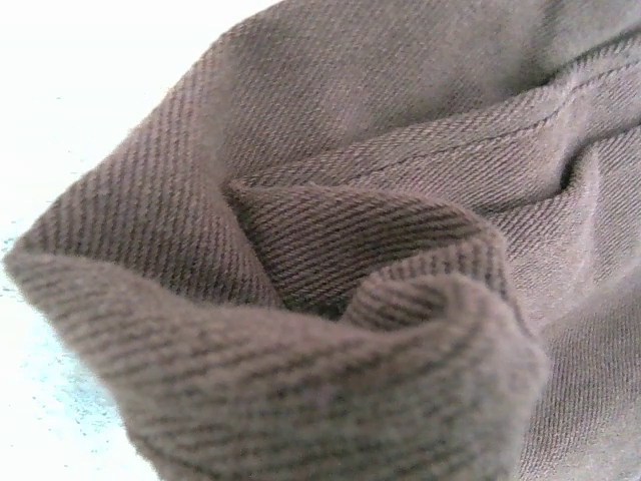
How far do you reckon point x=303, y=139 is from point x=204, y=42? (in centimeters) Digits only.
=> 2.7
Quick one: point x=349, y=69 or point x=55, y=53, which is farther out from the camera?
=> point x=349, y=69
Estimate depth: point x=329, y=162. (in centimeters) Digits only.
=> 8.7
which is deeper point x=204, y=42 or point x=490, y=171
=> point x=490, y=171
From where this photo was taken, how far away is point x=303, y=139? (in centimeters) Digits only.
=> 8.7
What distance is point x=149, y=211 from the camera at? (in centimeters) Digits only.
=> 6.9
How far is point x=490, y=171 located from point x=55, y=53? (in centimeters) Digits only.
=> 9.2
